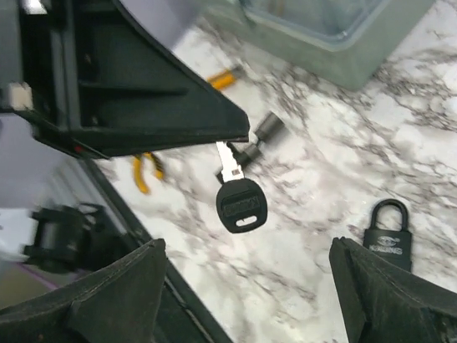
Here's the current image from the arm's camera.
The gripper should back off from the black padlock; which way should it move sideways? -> left
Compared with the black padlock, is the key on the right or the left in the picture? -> left
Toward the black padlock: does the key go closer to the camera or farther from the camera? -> farther
